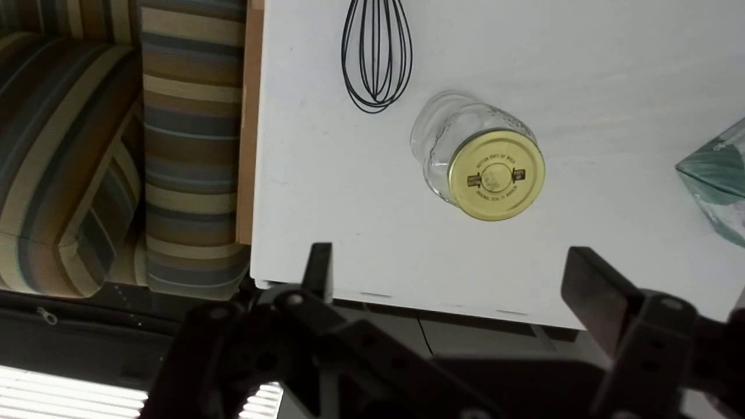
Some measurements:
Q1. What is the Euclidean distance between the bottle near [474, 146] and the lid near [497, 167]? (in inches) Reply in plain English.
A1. My estimate is 0.9 inches.

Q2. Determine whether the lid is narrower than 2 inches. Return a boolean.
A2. False

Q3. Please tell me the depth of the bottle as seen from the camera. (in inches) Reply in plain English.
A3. The bottle sits about 11.6 inches away.

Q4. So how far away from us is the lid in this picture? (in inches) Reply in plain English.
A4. The depth is 11.7 inches.

